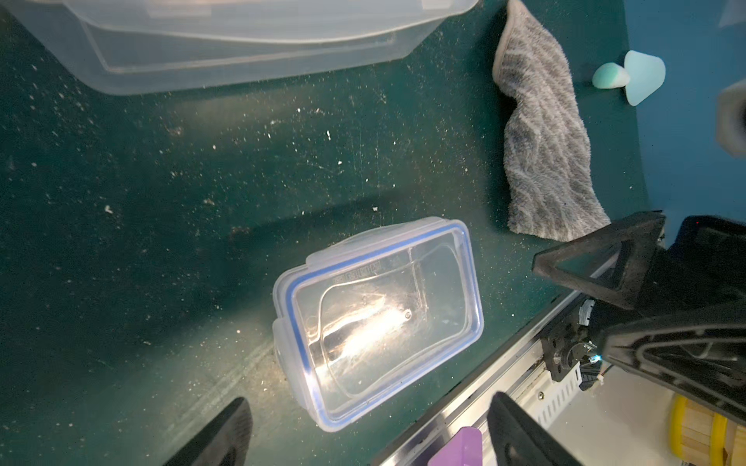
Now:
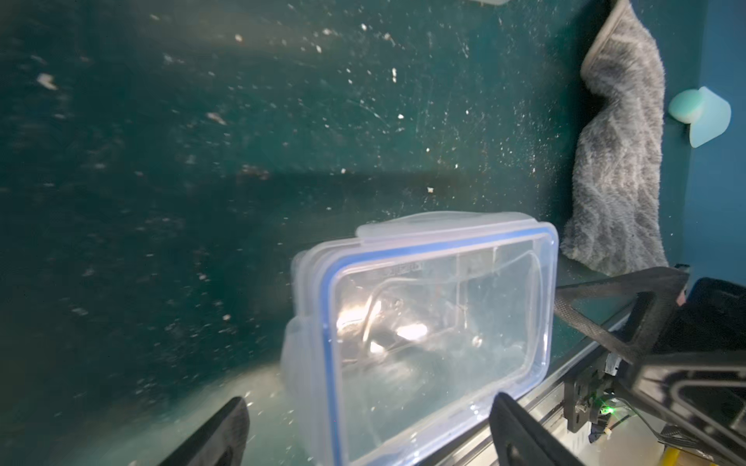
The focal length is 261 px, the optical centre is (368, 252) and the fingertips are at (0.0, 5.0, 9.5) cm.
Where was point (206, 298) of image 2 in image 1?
[223, 320]
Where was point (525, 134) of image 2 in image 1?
[452, 144]
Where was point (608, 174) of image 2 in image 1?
[533, 157]
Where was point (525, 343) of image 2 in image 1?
[462, 311]
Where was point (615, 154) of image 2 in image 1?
[532, 142]
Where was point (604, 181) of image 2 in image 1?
[534, 163]
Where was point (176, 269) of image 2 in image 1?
[201, 305]
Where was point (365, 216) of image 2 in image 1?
[326, 241]
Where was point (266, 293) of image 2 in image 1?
[262, 309]
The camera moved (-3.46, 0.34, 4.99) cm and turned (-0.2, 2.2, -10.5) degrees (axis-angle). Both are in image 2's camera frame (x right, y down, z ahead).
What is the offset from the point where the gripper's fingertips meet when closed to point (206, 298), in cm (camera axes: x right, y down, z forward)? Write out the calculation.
In image 1: (223, 320)
Lens distortion: small
Corrected for the turn = (223, 320) rotated by (0.2, -2.2, 10.5) degrees = (200, 292)
Parallax in x = 200 − 206 = -6 px, too small to triangulate
Estimated depth ≈ 11.0 cm
Right of the camera = (x − centre x) × depth / focal length = (206 − 368) × 11.0 / 261 = -6.8 cm
Down from the camera = (y − centre y) × depth / focal length = (298 − 252) × 11.0 / 261 = 1.9 cm
Offset = (right, down, depth) − fingertips = (-6.8, 1.9, 11.0) − (0.0, 5.0, 9.5) = (-6.8, -3.1, 1.5) cm
Between the fingers? no
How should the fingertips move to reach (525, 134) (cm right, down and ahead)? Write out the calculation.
In image 1: (452, 144)
Lens distortion: small
Corrected for the turn = (452, 144) rotated by (0.2, -2.2, 10.5) degrees = (459, 160)
Parallax in x = 459 − 525 = -66 px
Pixels from centre = 459 − 368 = 91 px
Depth = (focal length × move right − pixels from centre × move ahead) / parallax = (261 × (-3.46) − 91 × 4.99) / (-66) = (-903.06 − 454.09) / (-66) = -1357.15 / (-66) = 20.6 cm
Right of the camera ≈ 12.5 cm
Down from the camera ≈ -8.8 cm
Offset = (right, down, depth) − fingertips = (12.5, -8.8, 20.6) − (0.0, 5.0, 9.5) = (12.5, -13.8, 11.1) cm
Between the fingers? no
